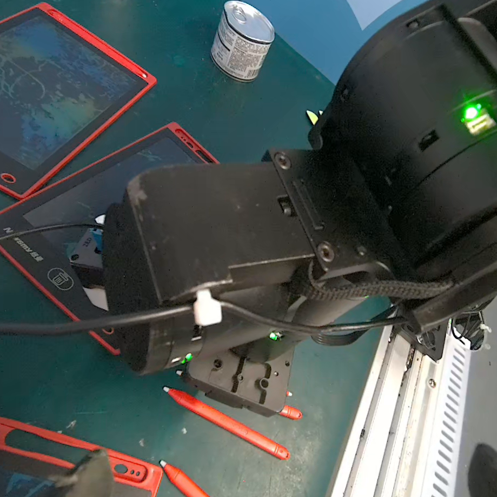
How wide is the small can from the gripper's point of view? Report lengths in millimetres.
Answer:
70
